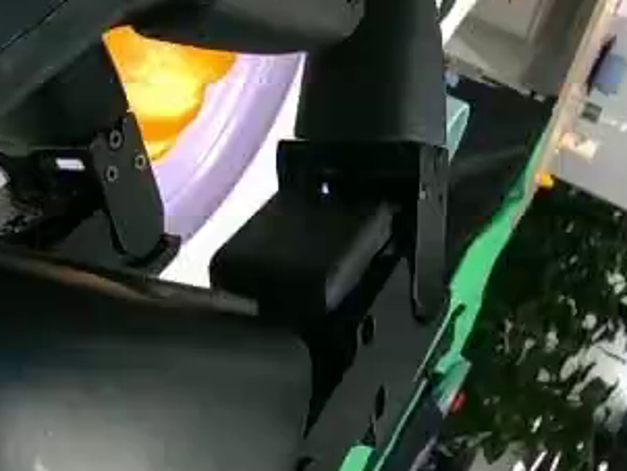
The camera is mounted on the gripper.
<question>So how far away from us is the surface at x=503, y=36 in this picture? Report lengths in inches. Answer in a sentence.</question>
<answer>The distance from the camera to the surface at x=503, y=36 is 85.6 inches.</answer>
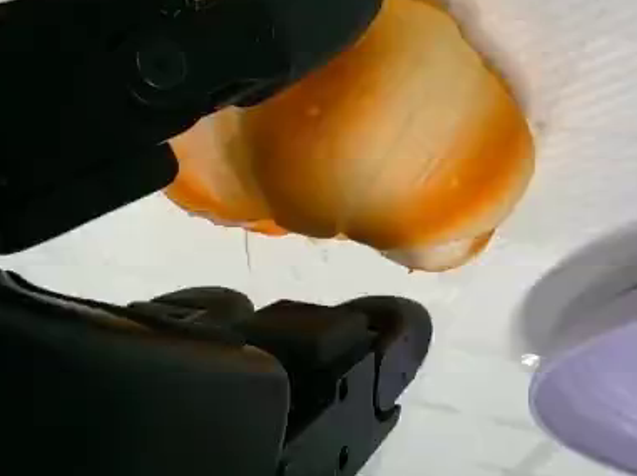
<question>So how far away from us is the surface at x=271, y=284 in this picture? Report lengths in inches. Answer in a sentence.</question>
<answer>The distance from the camera to the surface at x=271, y=284 is 11.0 inches.</answer>
